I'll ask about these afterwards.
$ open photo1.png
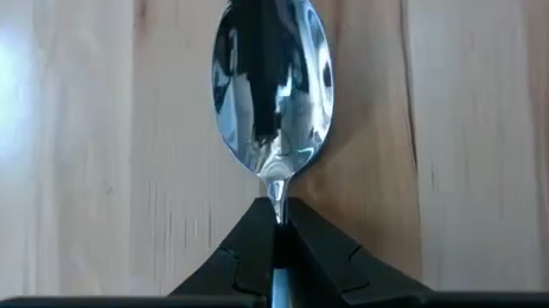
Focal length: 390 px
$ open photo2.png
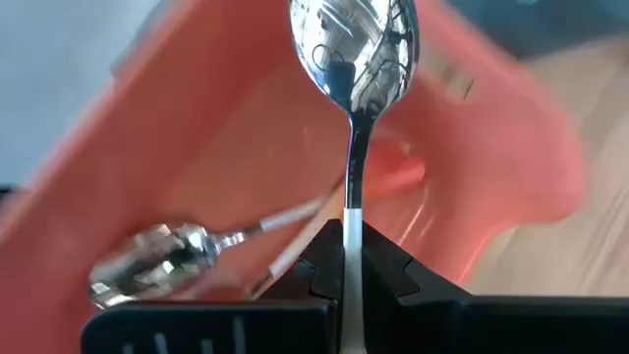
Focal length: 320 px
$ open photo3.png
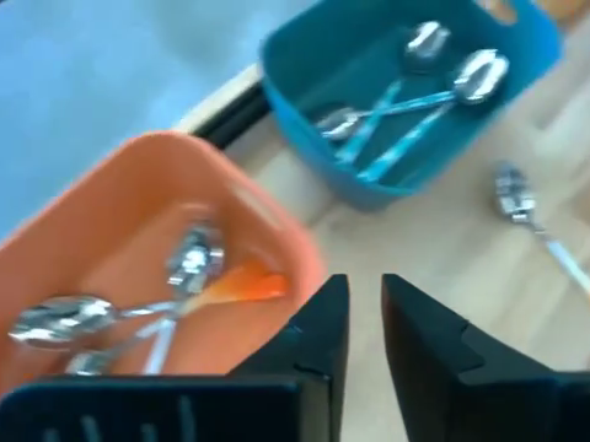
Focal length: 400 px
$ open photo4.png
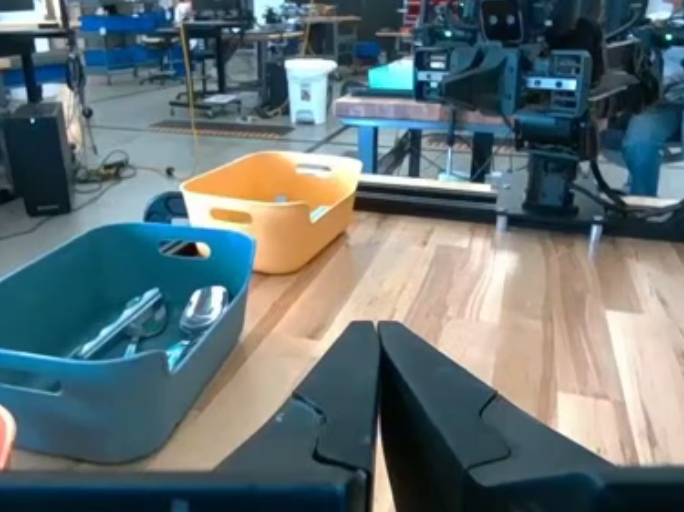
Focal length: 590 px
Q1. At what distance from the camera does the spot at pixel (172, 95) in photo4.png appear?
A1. 549.7 cm.

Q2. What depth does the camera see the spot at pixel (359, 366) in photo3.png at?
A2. 27.8 cm.

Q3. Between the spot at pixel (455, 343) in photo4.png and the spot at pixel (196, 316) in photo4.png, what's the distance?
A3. 20.4 cm.

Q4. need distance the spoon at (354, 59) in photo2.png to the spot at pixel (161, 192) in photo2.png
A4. 11.2 cm.

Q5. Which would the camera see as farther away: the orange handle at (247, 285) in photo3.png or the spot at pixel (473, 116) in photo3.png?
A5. The spot at pixel (473, 116) in photo3.png.

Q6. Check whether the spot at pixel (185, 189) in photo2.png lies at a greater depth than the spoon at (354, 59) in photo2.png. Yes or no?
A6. Yes.

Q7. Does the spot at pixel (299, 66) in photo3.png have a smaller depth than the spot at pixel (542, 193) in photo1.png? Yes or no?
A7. No.

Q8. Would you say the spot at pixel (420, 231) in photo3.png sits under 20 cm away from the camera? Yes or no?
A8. No.

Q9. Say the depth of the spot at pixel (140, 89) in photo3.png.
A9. 125.1 cm.

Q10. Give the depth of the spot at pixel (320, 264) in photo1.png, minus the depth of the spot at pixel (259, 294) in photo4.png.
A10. -48.3 cm.

